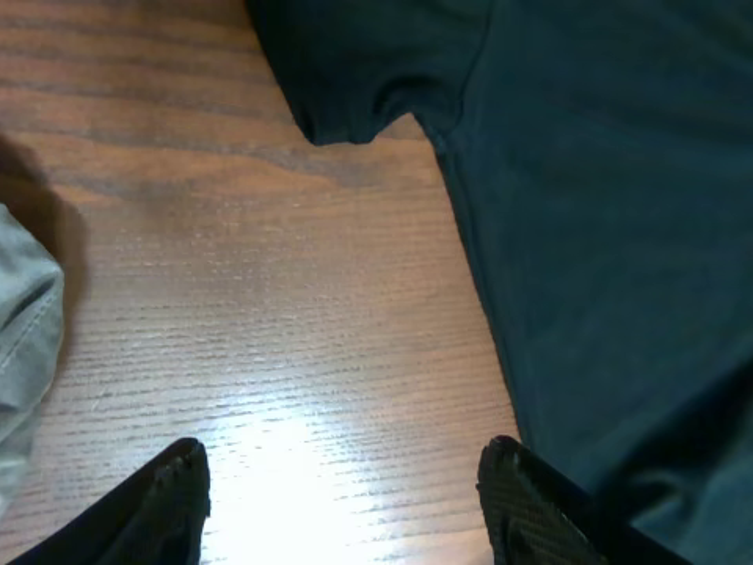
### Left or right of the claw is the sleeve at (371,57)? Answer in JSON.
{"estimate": "right"}

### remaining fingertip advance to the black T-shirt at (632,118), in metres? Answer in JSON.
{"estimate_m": 0.183}

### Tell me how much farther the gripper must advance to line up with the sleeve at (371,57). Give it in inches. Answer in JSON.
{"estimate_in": 6.1}

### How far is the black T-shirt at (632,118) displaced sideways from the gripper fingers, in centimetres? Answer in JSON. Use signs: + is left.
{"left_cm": -13.9}

